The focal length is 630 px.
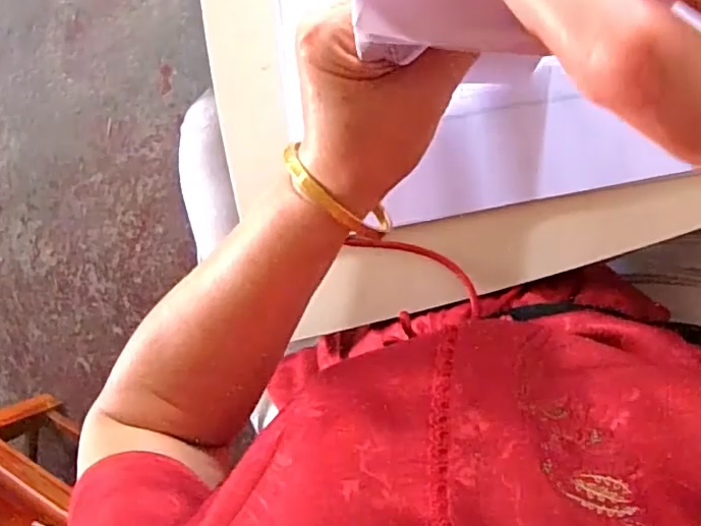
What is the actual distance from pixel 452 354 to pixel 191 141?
41.6cm

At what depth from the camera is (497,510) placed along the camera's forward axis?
0.222m

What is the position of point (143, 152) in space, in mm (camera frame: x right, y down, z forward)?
(-425, -206, 1209)

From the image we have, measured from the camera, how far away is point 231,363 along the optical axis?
1.075 ft

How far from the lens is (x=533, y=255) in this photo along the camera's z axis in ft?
1.355

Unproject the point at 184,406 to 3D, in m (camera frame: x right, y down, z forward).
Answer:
(-0.095, 0.082, 0.340)

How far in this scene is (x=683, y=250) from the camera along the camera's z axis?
0.512 meters

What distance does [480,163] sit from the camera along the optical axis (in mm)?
402

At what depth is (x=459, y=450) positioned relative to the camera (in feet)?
0.822

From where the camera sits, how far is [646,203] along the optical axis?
392mm

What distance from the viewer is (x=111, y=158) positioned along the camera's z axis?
4.012ft

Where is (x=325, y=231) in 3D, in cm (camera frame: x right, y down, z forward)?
(-1.2, -1.5, 29.8)

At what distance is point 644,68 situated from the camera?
0.289 ft
